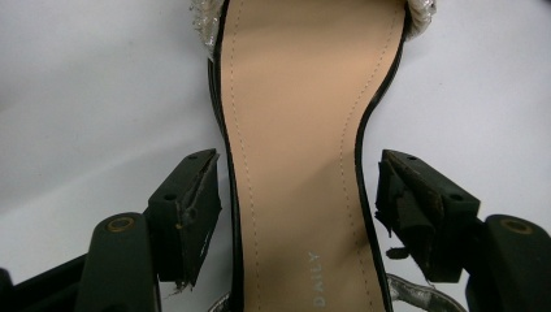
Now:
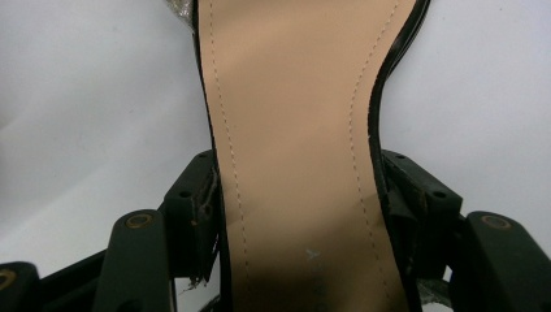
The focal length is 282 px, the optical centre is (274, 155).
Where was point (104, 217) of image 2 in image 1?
[90, 221]
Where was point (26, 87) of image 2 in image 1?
[24, 82]
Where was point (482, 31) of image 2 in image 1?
[428, 97]
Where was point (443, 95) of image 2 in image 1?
[400, 140]
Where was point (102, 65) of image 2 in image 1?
[112, 73]
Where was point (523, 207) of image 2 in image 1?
hidden
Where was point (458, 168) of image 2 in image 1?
hidden
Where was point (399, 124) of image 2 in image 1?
[367, 159]
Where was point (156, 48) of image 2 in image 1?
[169, 67]
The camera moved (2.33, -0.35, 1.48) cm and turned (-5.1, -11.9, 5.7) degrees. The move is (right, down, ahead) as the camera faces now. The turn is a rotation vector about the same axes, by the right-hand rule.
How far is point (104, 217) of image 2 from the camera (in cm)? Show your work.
Match in image 1: (90, 221)
Lens distortion: small
Corrected for the turn = (90, 221) rotated by (5.1, 11.9, -5.7) degrees = (172, 203)
Disparity in x = 172 - 104 = 68 px
Pixels from centre = 172 - 274 = -102 px
Depth = (focal length × move right - pixels from centre × move ahead) / disparity = (282 × 2.33 - (-102) × 1.48) / 68 = (657.06 - (-150.96)) / 68 = 808.02 / 68 = 11.9 cm
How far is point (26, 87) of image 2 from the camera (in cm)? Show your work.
Match in image 1: (24, 82)
Lens distortion: small
Corrected for the turn = (24, 82) rotated by (5.1, 11.9, -5.7) degrees = (103, 87)
Disparity in x = 103 - 26 = 77 px
Pixels from centre = 103 - 274 = -171 px
Depth = (focal length × move right - pixels from centre × move ahead) / disparity = (282 × 2.33 - (-171) × 1.48) / 77 = (657.06 - (-253.08)) / 77 = 910.14 / 77 = 11.8 cm
